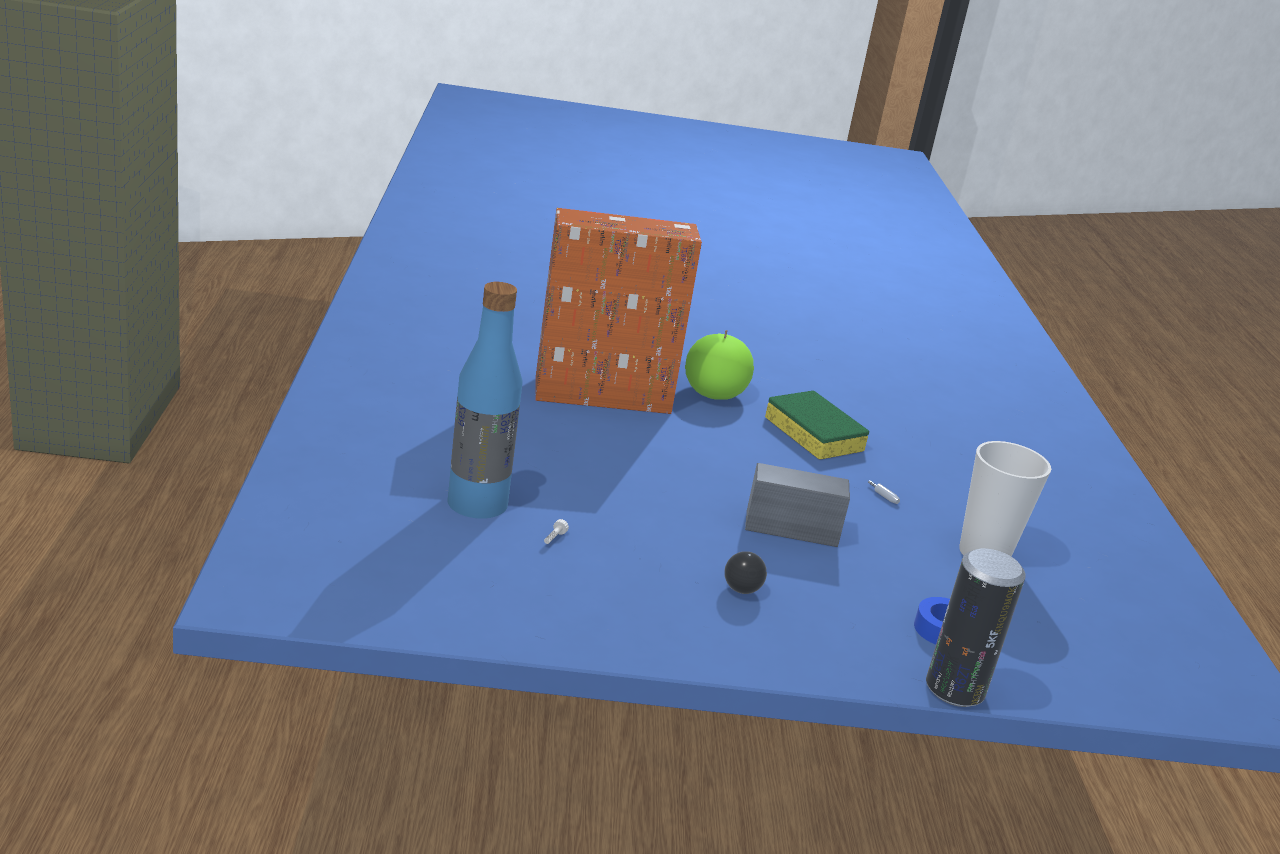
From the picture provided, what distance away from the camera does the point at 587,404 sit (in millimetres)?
1577

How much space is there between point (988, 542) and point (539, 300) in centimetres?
72.7

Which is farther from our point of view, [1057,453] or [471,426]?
[1057,453]

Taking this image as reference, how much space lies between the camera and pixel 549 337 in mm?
1534

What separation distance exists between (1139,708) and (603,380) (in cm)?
67.2

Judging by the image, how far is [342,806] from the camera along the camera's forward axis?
6.165 ft

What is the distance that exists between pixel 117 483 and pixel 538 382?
1.277 metres

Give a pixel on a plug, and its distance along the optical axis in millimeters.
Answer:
(885,492), 1483 millimeters

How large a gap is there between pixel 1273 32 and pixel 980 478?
14.576 feet

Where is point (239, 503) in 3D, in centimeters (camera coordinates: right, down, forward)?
(-38.0, 7.3, 129.2)

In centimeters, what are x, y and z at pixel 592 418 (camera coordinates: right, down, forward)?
(-5.4, -1.0, 155.3)

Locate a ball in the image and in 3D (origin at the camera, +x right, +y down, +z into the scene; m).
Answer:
(745, 572), at (0.097, 0.134, 1.259)

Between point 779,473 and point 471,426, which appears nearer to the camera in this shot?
point 471,426

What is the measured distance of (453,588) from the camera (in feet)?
4.009

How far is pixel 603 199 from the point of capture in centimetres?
224.9

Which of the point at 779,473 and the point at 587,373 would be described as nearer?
the point at 779,473

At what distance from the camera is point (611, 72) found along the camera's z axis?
387.8 centimetres

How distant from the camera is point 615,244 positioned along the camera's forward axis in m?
1.487

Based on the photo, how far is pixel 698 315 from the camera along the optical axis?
6.131 feet
